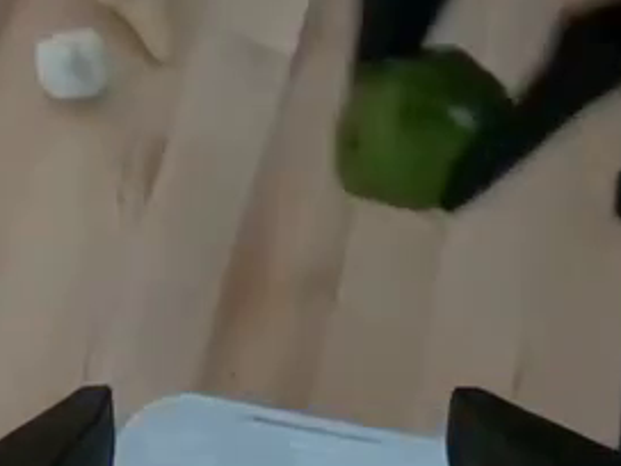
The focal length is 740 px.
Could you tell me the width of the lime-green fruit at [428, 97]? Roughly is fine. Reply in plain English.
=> The width across the lime-green fruit at [428, 97] works out to 4 centimeters.
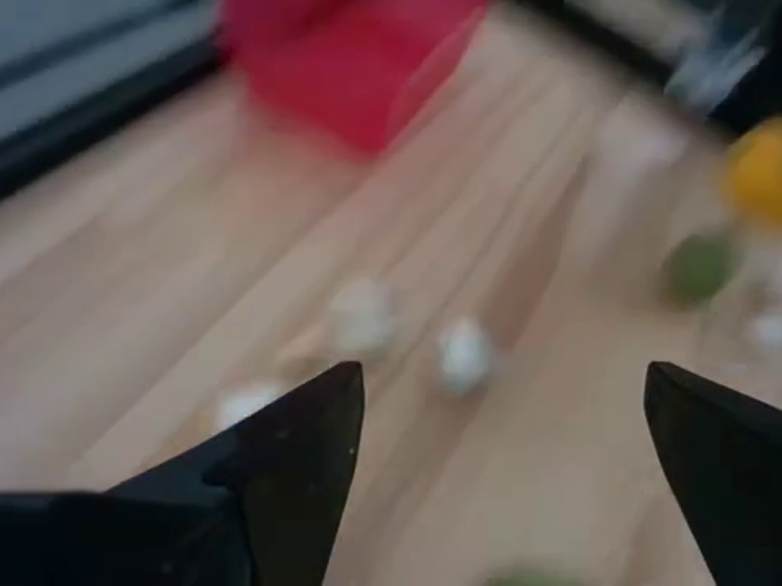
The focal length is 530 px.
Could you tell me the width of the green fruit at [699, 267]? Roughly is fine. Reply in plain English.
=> The width across the green fruit at [699, 267] works out to 6 centimeters.
